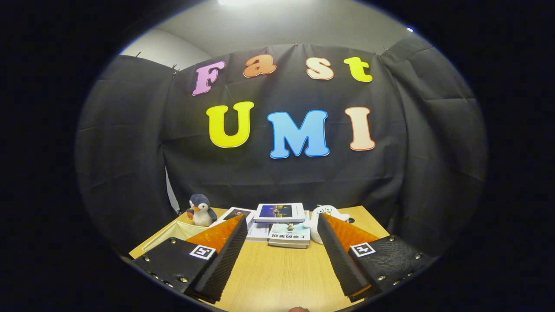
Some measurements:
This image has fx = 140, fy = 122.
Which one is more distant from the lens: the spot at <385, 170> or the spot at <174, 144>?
the spot at <174, 144>
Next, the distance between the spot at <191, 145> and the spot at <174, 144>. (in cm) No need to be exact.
21 centimetres
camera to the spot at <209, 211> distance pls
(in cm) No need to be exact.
61 centimetres
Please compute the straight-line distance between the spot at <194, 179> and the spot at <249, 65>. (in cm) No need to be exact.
105 centimetres
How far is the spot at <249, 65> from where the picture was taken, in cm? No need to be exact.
77 centimetres
